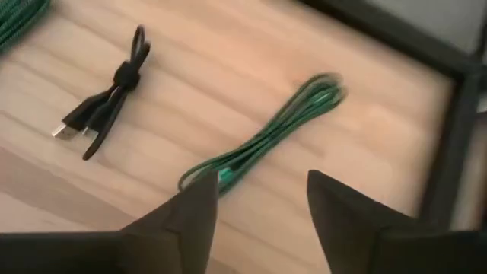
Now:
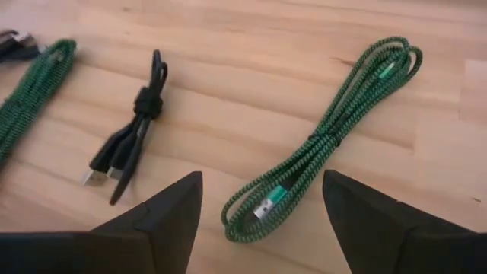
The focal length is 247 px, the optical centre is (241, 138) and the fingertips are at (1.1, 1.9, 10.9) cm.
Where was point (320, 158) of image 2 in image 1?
[261, 152]
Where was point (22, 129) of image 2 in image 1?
out of view
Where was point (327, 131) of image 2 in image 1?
[270, 133]
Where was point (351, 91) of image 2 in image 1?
[292, 107]
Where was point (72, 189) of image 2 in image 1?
[37, 138]
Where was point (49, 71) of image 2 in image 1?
[23, 11]
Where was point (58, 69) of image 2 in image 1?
[31, 12]
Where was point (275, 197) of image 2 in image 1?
[222, 175]
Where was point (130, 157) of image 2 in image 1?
[108, 123]
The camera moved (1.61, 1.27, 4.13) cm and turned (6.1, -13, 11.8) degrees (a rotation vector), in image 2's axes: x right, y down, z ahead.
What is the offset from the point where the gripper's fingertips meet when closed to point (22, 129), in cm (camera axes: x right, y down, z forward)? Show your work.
In image 1: out of view, so can't triangulate
Estimated depth ≈ 20.1 cm
Right of the camera ≈ -18.1 cm
Down from the camera ≈ -0.8 cm
Offset = (right, down, depth) - fingertips = (-18.1, -0.8, 20.1) - (1.1, 1.9, 10.9) = (-19.2, -2.7, 9.2) cm
Is that point where the fingertips would close? no
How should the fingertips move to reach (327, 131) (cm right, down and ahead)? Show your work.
In image 1: (270, 133)
Lens distortion: small
With the camera's turn undone = (270, 133) rotated by (-6.1, 13, -11.8) degrees = (330, 148)
Disparity in y = 148 - 131 = 17 px
Pixels from centre = 148 - 138 = 10 px
Depth = (focal length · move down - pixels from centre · move ahead) / disparity = (247 · 1.27 - 10 · 4.13) / 17 = (313.69 - 41.3) / 17 = 272.39 / 17 = 16.0 cm
Right of the camera = (x - centre x) · depth / focal length = (327 - 241) · 16.0 / 247 = 5.6 cm
Down from the camera = (y - centre y) · depth / focal length = (131 - 138) · 16.0 / 247 = -0.5 cm
Offset = (right, down, depth) - fingertips = (5.6, -0.5, 16.0) - (1.1, 1.9, 10.9) = (4.5, -2.4, 5.1) cm
Is that point where the fingertips would close? no
